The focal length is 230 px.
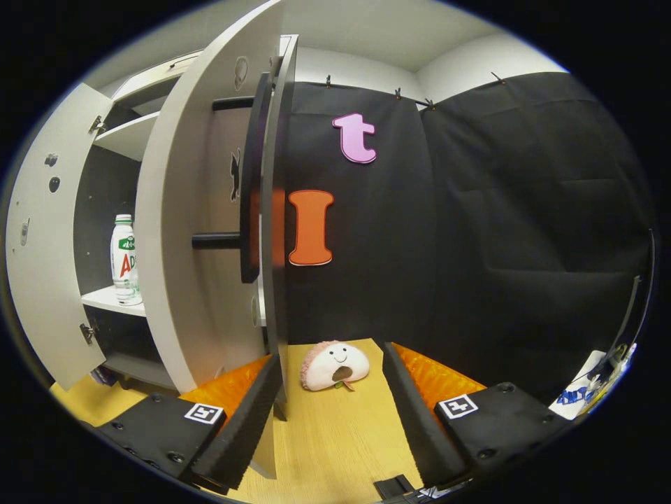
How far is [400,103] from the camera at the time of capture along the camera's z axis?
964mm

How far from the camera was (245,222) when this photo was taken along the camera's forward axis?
0.105 m

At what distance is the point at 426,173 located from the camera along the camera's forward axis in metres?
0.989

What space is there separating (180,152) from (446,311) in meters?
1.145

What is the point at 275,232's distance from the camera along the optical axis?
381 mm

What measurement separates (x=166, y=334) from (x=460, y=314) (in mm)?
1090

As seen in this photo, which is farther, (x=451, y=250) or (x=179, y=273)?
(x=451, y=250)

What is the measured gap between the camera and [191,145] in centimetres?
8.8

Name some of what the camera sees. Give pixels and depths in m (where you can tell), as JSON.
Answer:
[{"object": "bottle", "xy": [124, 260]}, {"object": "plush toy", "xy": [335, 365], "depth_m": 0.575}]

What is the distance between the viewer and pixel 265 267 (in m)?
0.330

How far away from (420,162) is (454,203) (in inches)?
11.42

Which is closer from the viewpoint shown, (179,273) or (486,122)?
(179,273)

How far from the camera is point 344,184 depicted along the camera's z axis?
923mm

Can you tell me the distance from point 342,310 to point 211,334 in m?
0.858

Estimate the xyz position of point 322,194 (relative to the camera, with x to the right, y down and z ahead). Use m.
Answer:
(-0.052, -0.269, 0.900)

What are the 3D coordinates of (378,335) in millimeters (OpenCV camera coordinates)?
(210, 452, 989)

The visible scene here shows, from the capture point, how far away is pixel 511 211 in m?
0.675

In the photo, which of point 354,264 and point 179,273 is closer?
point 179,273
